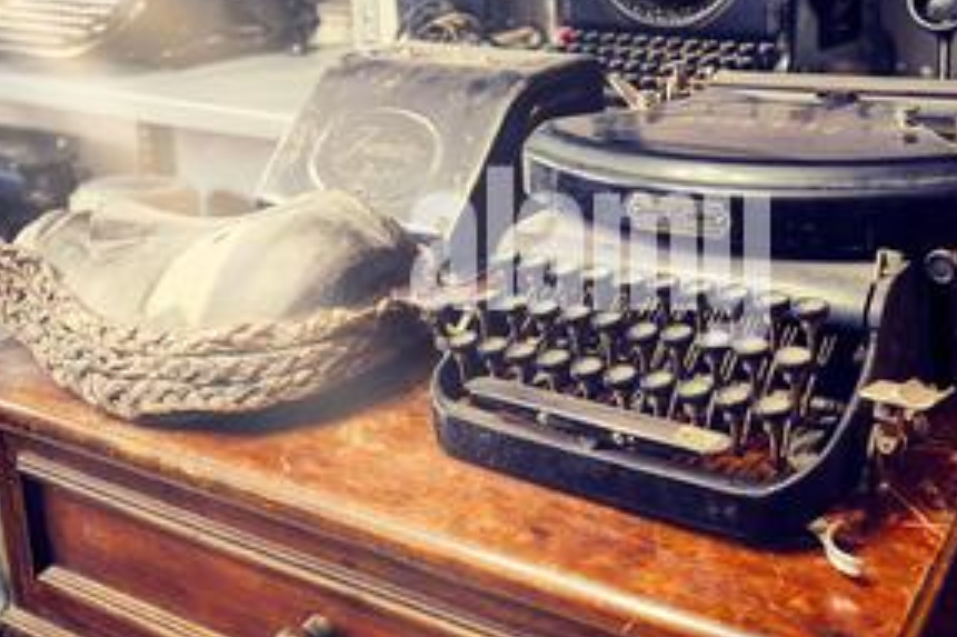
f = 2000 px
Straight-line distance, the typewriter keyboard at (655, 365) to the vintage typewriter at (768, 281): 7.9cm.
